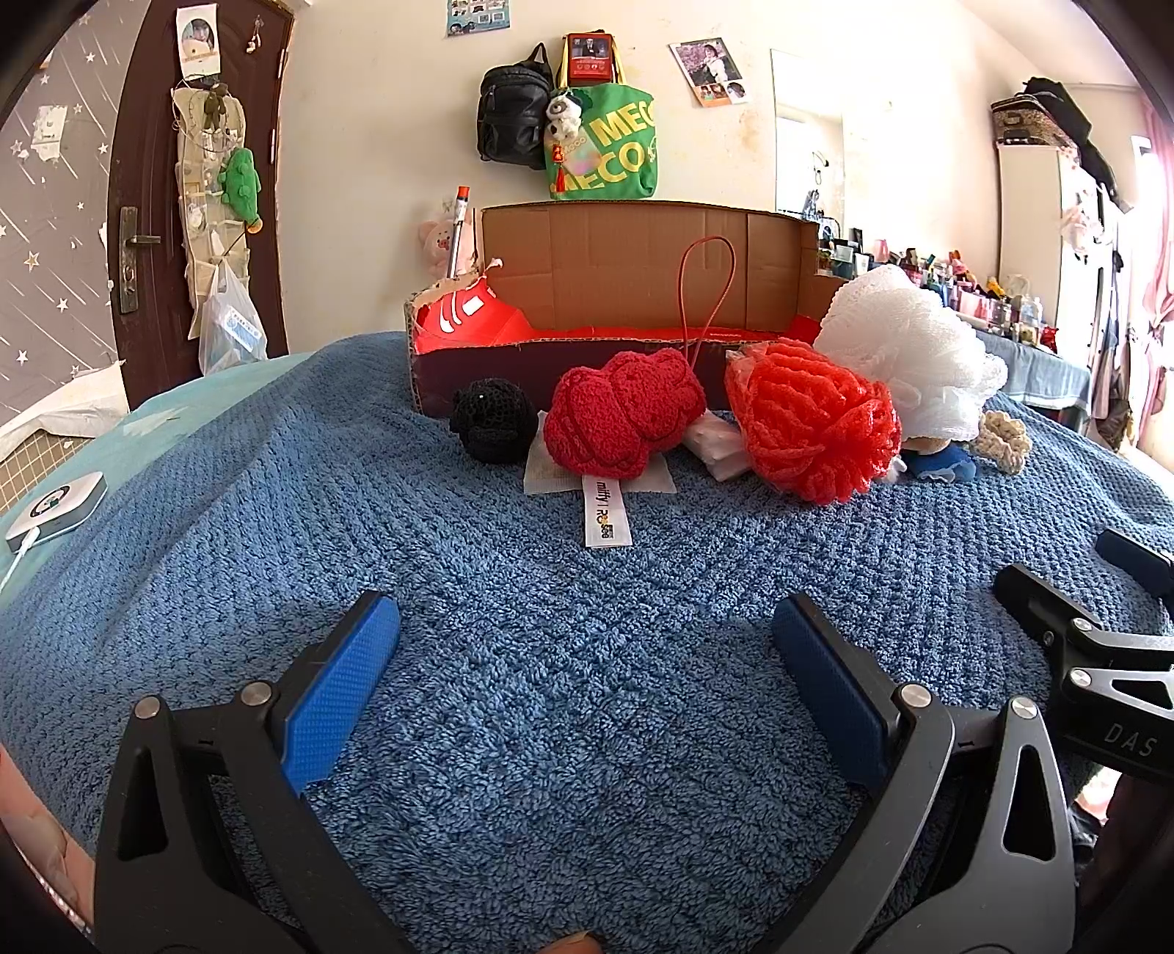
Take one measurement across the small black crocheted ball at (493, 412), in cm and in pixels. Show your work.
Real span ≈ 3.5 cm
Endpoints: (493, 378), (493, 463)
Span in pixels = 463 - 378 = 85 px
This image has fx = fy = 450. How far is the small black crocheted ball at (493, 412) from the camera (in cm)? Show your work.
Distance = focal length · real span / span in pixels = 450 · 3.5 / 85 = 18.5 cm
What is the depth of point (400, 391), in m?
0.275
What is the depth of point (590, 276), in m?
0.439
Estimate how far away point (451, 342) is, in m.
0.284
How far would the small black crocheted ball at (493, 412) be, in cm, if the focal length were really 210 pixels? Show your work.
Distance = focal length · real span / span in pixels = 210 · 3.5 / 85 = 8.6 cm
